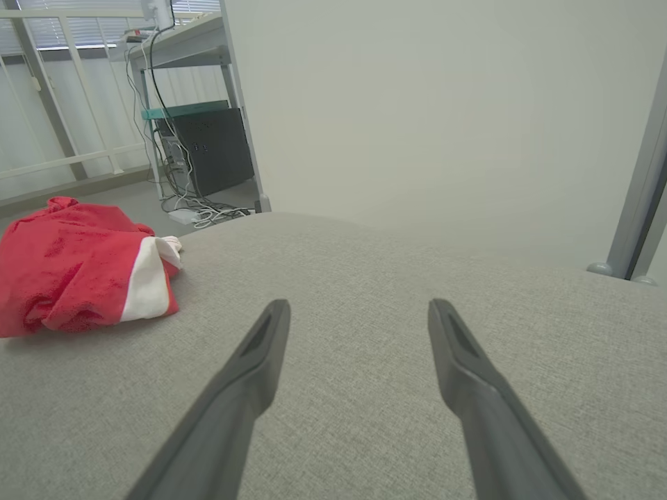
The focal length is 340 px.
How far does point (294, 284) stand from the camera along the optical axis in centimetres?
33.4

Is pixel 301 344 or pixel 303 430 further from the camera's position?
pixel 301 344

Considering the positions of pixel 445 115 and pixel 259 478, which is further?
pixel 445 115

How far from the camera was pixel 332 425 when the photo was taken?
0.605 feet

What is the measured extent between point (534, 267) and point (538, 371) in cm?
16.5

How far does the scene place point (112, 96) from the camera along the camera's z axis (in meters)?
2.520

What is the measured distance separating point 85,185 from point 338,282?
2841mm

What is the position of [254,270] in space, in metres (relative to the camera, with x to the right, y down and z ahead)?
(-0.086, 0.022, 0.375)

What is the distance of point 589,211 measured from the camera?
0.553 meters

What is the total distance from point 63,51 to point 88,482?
3036mm

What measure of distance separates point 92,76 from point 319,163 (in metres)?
2.362

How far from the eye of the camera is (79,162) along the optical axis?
2.521 meters

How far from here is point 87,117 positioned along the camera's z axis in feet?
8.173

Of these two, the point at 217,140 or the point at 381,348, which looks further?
the point at 217,140

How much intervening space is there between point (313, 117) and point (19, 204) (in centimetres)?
260.2

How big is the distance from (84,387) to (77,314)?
2.45 inches

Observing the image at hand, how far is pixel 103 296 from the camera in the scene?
0.898ft

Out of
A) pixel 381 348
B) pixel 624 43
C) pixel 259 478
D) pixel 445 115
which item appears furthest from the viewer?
pixel 445 115

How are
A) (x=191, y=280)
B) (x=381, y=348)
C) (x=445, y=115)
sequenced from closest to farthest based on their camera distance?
(x=381, y=348)
(x=191, y=280)
(x=445, y=115)

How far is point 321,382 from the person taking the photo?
21.4 centimetres

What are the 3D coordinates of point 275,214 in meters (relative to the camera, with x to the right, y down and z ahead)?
(-0.101, -0.061, 0.605)

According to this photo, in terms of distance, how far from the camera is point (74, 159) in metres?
2.489

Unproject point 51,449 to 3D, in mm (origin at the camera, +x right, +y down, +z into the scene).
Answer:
(-175, 123, 205)
